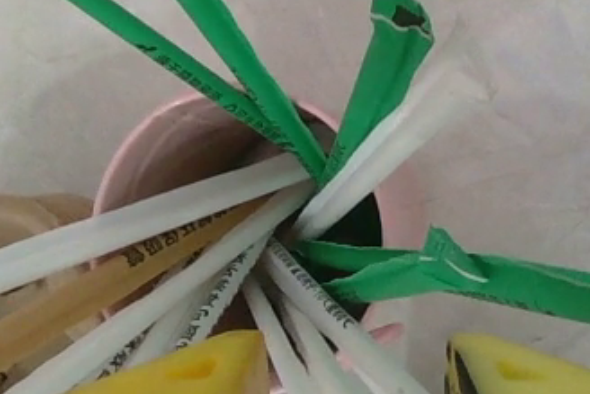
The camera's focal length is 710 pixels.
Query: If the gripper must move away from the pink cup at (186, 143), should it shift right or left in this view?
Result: right
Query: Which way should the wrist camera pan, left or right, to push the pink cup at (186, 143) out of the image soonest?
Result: right
